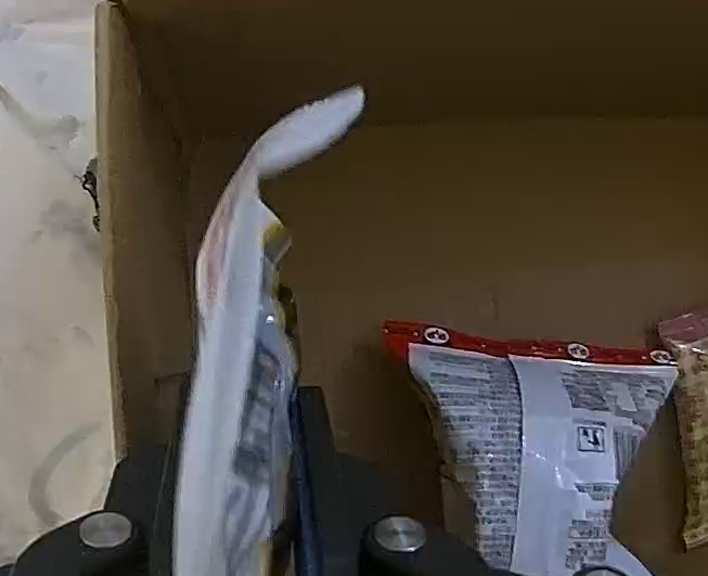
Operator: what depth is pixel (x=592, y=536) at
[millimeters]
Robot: 171 millimeters
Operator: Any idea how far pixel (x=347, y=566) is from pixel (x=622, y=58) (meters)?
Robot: 0.173 meters
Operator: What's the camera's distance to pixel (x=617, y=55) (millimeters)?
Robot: 183 millimeters
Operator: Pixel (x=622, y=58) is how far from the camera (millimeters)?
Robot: 186 millimeters
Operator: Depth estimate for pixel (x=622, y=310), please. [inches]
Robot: 9.4 inches
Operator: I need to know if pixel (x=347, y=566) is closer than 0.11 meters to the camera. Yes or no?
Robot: yes
